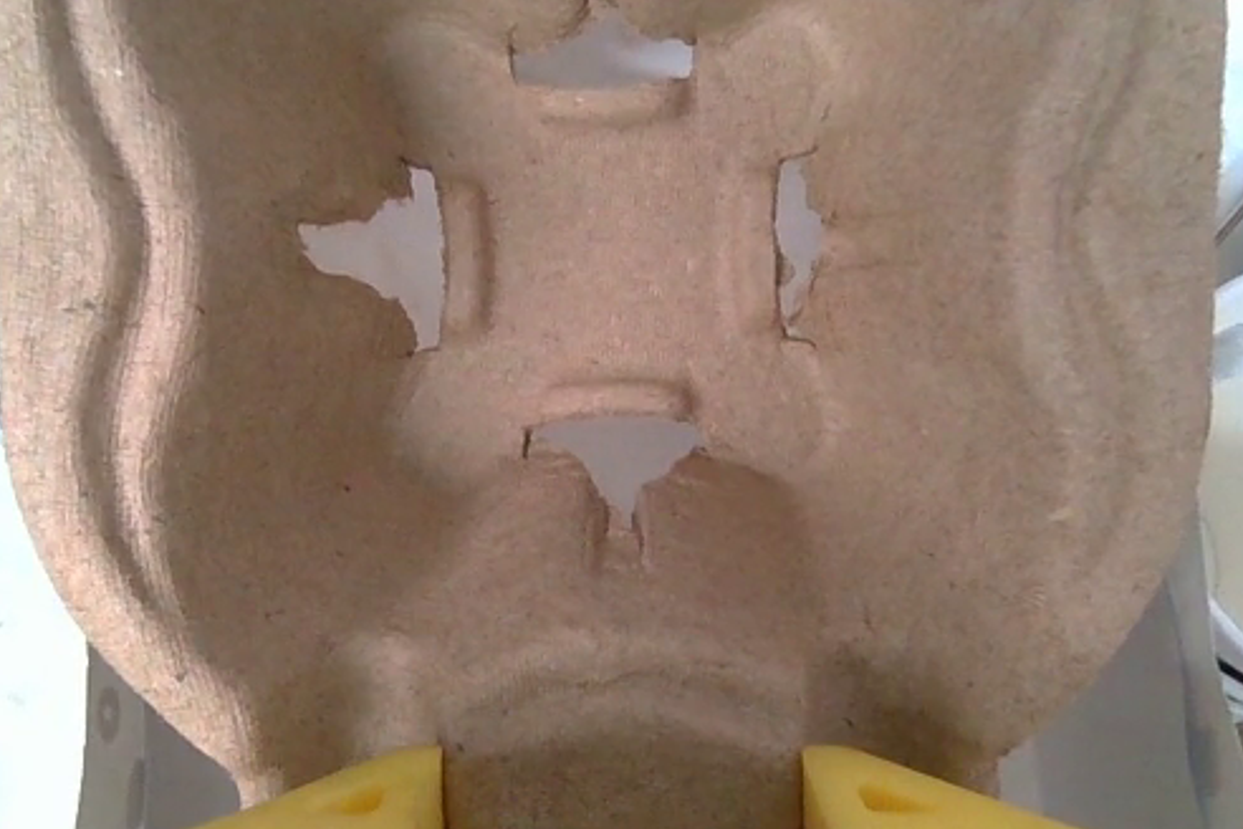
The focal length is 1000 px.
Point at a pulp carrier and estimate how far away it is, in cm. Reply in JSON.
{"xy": [594, 312], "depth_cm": 11.5}
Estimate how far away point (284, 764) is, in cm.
9.0
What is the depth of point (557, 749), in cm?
8.7
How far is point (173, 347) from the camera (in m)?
0.09
